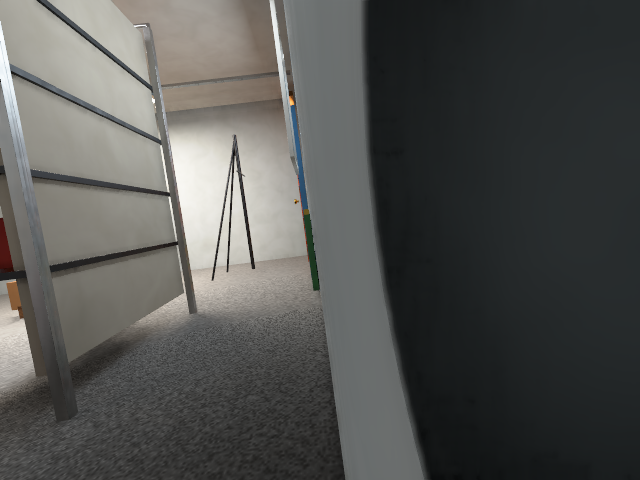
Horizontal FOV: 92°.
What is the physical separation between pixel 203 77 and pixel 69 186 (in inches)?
161.54

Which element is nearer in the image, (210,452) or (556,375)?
(556,375)

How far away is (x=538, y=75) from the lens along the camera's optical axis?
0.09 metres

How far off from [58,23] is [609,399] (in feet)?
9.02

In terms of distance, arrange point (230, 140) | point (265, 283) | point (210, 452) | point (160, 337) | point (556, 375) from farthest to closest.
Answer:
point (230, 140) → point (265, 283) → point (160, 337) → point (210, 452) → point (556, 375)

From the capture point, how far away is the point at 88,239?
1858 millimetres

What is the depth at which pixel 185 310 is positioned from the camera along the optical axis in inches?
127.89

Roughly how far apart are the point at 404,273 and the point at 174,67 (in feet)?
18.39

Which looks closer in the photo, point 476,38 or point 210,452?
point 476,38

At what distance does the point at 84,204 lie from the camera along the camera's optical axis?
6.109 ft

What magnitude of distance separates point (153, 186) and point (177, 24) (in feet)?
7.69

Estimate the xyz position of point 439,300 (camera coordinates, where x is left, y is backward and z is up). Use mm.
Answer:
(-75, -194, -38)

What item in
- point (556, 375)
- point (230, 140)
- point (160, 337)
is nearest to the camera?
point (556, 375)

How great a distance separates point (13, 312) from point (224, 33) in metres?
4.83

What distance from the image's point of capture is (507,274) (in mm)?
121

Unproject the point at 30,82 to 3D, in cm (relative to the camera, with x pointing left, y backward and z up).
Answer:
(149.4, -158.9, 81.3)

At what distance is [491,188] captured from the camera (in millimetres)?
124

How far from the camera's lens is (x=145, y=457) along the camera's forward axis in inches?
45.54

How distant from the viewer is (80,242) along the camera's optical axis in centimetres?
179.1

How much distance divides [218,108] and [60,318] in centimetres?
572.4

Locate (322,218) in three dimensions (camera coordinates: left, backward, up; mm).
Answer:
(-1, -104, 7)

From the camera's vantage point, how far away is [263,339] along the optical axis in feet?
7.13

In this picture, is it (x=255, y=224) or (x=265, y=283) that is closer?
(x=265, y=283)
